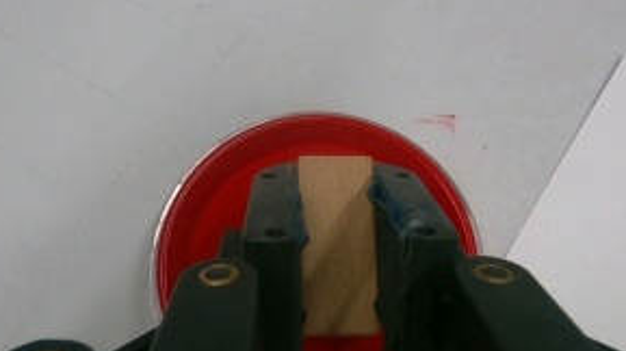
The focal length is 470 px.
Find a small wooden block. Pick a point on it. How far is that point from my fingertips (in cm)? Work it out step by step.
Where the fingertips would meet: at (328, 216), depth ≈ 10.8 cm
Small wooden block: at (334, 176), depth ≈ 10.1 cm
Forward = object depth - fingertip depth = 10.1 - 10.8 = -0.7 cm
Right of the fingertips ≈ 0.1 cm
Down from the fingertips ≈ -0.8 cm
Total distance = √(forward² + right² + down²) = √((-0.7)² + 0.1² + (-0.8)²) = 1.1 cm
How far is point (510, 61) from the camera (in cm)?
14.2
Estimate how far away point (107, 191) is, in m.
0.129
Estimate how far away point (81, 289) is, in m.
0.121
